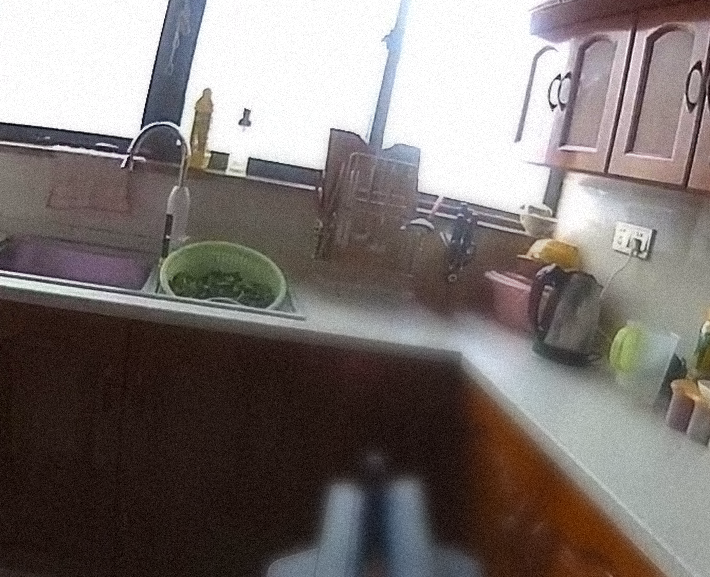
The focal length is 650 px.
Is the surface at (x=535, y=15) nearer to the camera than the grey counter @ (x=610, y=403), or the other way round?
The grey counter @ (x=610, y=403).

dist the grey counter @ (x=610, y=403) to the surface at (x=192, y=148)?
1.28 meters.

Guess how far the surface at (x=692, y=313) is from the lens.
1.46 meters.

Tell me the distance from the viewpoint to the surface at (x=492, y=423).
1.25 meters.

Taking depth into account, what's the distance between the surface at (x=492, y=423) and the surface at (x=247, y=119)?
1.11 meters.

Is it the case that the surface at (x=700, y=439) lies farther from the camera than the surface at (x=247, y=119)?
No.

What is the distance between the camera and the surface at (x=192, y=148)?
1.78 meters.

